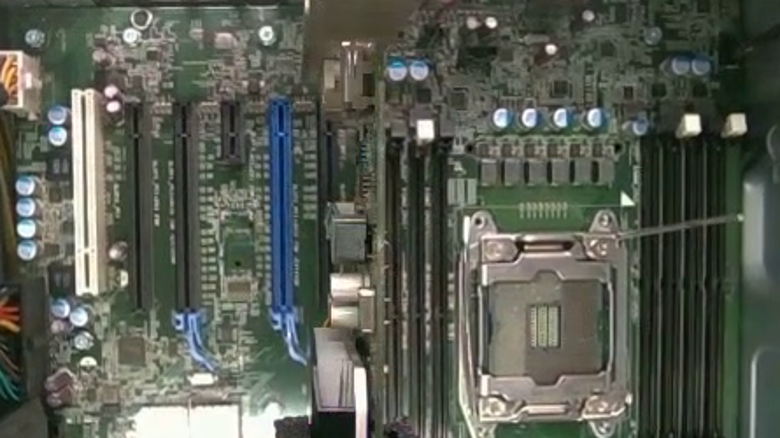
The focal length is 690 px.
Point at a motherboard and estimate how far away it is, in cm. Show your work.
Pixel: (495, 195)
Edges: (38, 273), (739, 256)
Apparent size = √((739 - 38)² + (273 - 256)²) = 701 px
Physical size ≈ 31.1 cm
Distance from the camera = focal length · physical size / apparent size = 690 · 31.1 / 701 = 30.6 cm
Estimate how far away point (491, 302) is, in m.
0.303
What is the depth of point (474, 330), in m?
0.304
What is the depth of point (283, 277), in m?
0.293
